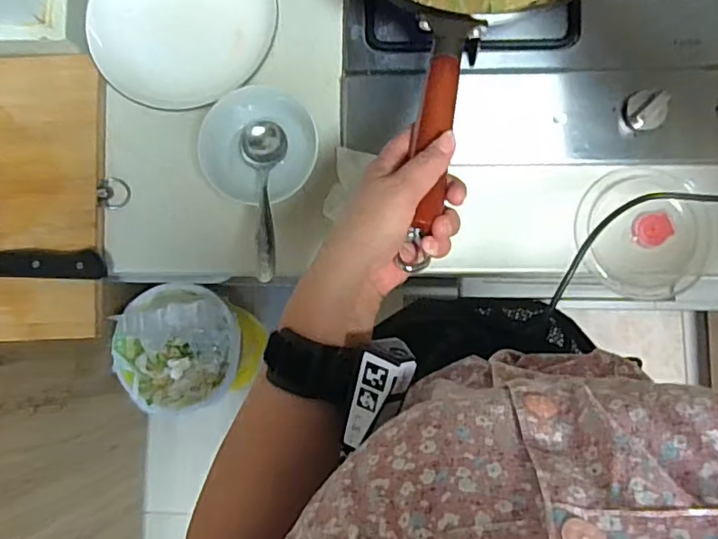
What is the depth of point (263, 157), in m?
0.53
